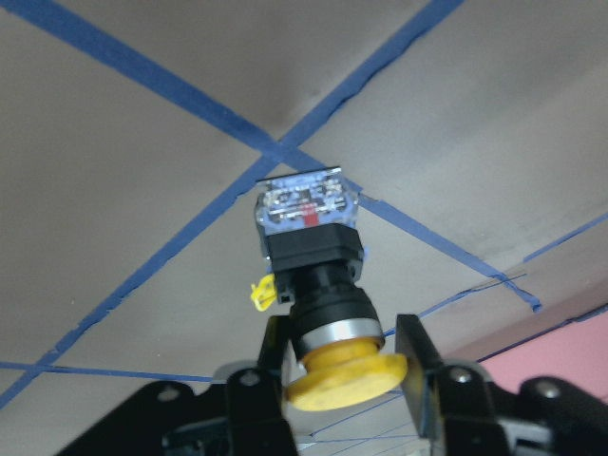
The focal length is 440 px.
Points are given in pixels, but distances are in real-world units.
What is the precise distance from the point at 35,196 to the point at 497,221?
10.03 inches

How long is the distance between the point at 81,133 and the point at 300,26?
0.287ft

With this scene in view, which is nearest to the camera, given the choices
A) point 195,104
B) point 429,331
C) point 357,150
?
point 195,104

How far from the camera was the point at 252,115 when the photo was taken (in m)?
0.172

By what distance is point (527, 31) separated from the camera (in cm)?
17.1

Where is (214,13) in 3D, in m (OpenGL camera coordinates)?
(-0.030, 0.066, -0.138)

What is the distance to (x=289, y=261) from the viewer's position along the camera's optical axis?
0.474 feet

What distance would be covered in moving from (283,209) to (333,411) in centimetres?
52.2

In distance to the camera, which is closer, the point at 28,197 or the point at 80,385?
the point at 28,197

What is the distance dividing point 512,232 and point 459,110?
0.458 feet

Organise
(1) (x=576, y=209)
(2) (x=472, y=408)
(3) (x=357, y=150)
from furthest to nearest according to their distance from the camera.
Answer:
(1) (x=576, y=209) → (3) (x=357, y=150) → (2) (x=472, y=408)

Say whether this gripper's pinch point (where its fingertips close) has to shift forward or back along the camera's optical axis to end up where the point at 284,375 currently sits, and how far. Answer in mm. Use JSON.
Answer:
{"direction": "back", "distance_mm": 33}

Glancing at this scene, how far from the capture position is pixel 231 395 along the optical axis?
0.336 ft

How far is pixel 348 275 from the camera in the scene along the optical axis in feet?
0.482

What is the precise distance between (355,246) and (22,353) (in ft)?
0.808

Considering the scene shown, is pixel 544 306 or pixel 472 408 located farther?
pixel 544 306

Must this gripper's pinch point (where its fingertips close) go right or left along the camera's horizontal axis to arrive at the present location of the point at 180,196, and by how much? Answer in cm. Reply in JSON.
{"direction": "left", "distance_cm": 7.0}

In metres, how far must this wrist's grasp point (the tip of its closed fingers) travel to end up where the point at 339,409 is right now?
0.491

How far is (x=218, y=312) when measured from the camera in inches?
11.66

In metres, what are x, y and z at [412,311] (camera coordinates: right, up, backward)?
(0.086, -0.072, -0.377)

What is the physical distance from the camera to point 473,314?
0.423 metres

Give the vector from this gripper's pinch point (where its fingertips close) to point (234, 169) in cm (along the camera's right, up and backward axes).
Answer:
(-4.5, 6.3, -3.5)

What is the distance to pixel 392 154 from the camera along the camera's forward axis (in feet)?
0.689

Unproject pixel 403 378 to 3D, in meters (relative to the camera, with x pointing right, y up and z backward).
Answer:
(0.029, -0.047, -0.138)

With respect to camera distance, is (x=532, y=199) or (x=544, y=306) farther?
(x=544, y=306)

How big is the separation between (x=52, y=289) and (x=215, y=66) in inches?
6.19

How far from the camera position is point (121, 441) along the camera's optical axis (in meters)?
0.088
